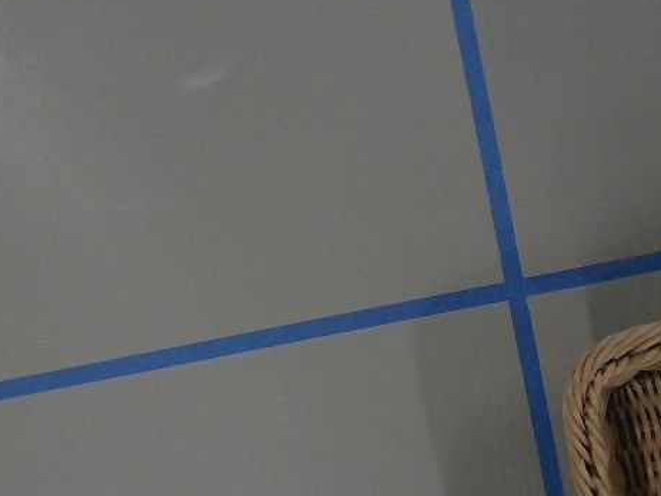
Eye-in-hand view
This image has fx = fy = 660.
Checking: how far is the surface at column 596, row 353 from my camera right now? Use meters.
Its depth is about 0.288 meters.
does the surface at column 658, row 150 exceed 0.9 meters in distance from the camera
no
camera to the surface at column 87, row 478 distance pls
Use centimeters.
36.4 centimeters from the camera.
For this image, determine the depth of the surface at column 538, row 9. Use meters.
Somewhere near 0.355 meters.
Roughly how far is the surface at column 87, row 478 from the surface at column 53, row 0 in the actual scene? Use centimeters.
That's roughly 26.2 centimeters.
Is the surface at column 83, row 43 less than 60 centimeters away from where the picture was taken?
yes
